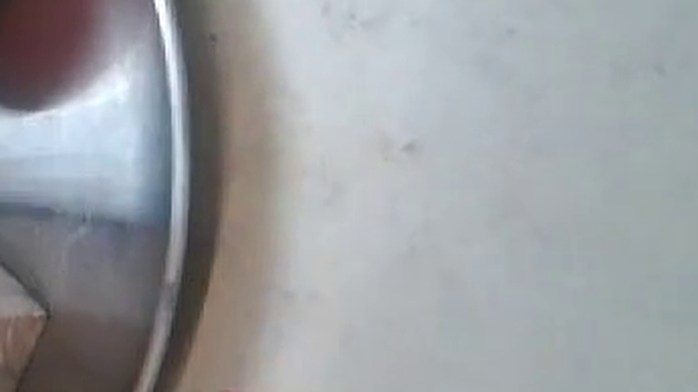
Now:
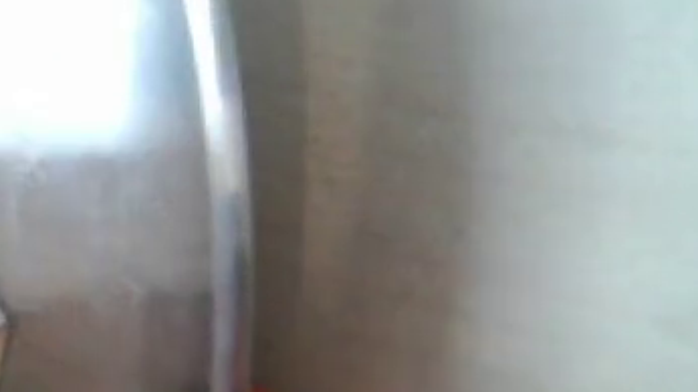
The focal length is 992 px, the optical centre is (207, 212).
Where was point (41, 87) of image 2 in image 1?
out of view
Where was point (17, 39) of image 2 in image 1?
out of view
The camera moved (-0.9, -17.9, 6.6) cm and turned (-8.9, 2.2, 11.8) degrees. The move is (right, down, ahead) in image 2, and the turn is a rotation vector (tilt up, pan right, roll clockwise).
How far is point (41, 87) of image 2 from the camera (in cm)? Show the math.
Same point in image 1: out of view, so can't triangulate
Depth by eye: about 12.2 cm
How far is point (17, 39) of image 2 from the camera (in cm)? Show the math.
Same point in image 1: out of view, so can't triangulate
Depth by eye: about 12.2 cm
